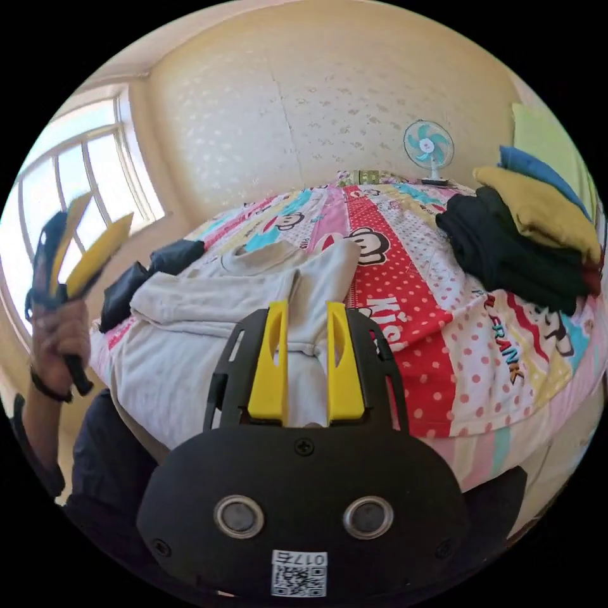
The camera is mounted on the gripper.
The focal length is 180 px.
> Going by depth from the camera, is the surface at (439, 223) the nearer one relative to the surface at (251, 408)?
nope
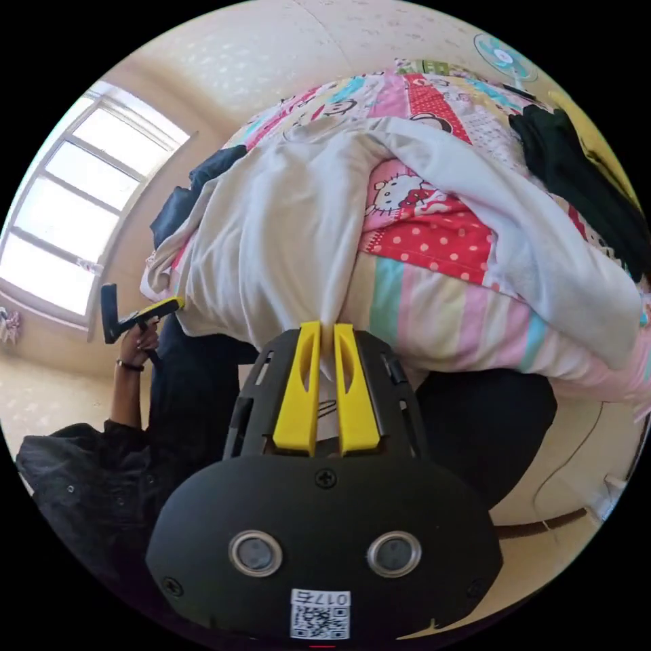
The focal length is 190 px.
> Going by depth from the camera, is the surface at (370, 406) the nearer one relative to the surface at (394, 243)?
yep
